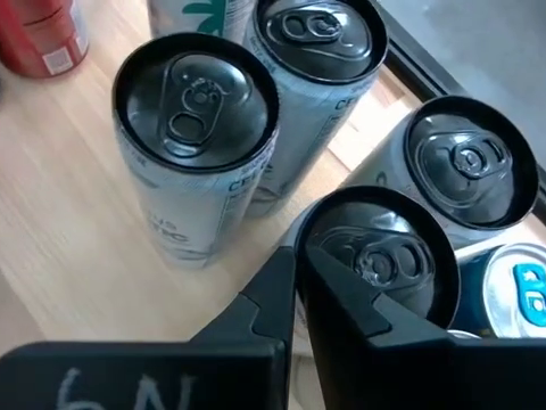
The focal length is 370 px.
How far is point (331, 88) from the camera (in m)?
0.14
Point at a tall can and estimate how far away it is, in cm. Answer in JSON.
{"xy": [195, 90], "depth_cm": 12.1}
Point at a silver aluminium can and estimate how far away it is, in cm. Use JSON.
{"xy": [217, 17], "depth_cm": 17.4}
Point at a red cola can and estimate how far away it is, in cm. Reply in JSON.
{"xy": [33, 30], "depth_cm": 23.1}
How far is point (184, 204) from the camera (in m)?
0.13
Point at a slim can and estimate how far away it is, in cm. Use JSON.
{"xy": [452, 157], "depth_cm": 13.4}
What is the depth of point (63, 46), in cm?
25.6
